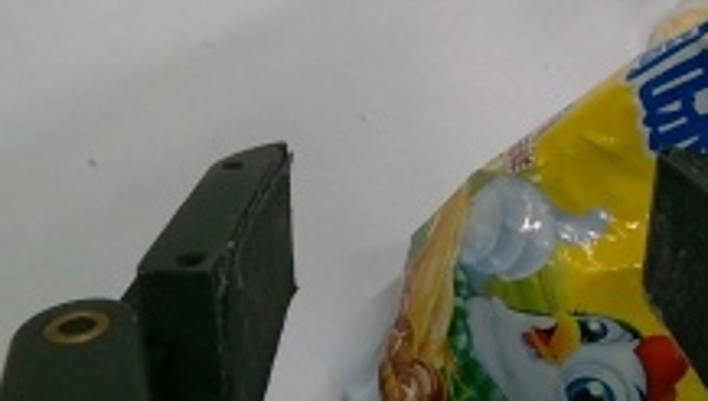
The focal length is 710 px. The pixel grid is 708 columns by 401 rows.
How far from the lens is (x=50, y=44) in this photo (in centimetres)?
23.9

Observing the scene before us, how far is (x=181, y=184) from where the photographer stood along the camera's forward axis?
229 mm

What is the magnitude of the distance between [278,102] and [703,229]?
0.614 feet

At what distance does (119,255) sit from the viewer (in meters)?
0.212

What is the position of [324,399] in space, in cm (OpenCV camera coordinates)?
(-0.8, 5.8, 21.0)

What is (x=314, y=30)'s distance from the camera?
0.909 ft

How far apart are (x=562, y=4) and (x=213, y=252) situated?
299mm

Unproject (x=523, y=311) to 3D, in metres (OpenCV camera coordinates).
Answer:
(0.038, 0.025, 0.155)

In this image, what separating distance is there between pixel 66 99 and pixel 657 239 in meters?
0.191

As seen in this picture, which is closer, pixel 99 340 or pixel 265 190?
pixel 99 340

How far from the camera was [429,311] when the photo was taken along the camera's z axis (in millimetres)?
179

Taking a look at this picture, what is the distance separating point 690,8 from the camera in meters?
0.323

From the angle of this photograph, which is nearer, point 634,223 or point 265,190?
point 265,190

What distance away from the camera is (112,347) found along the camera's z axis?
0.228 feet

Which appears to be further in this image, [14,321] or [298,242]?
[298,242]

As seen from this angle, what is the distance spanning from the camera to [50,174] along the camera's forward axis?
0.714 ft

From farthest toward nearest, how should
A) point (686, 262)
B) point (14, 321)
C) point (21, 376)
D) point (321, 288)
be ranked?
1. point (321, 288)
2. point (14, 321)
3. point (686, 262)
4. point (21, 376)

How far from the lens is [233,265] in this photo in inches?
3.15

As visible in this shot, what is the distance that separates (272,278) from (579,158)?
8.8cm

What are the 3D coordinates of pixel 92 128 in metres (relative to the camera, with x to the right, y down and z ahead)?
(-0.082, -0.023, 0.229)

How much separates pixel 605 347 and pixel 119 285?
136 mm

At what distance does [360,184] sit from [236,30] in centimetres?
7.5

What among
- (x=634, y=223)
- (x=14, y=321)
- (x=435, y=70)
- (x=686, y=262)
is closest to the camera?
(x=686, y=262)
